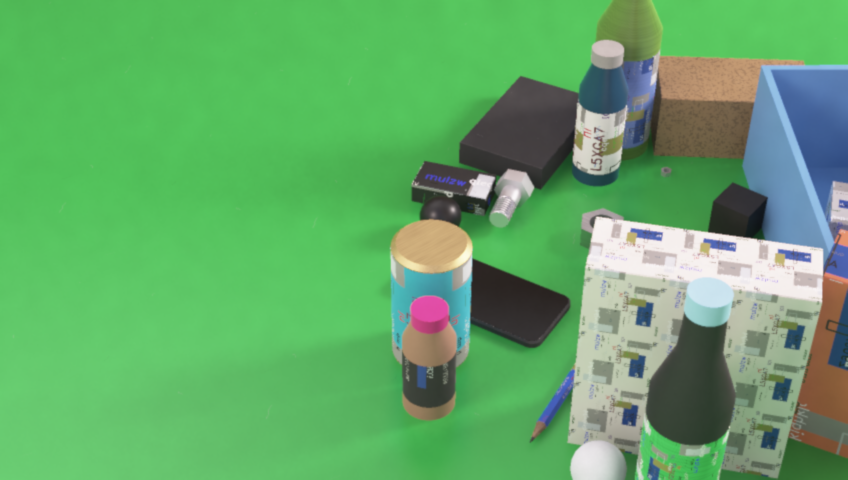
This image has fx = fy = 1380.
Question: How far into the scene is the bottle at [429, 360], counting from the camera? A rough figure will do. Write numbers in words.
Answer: one hundred eight centimetres

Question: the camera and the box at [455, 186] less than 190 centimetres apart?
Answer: yes

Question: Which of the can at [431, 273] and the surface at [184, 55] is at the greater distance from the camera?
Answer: the surface at [184, 55]

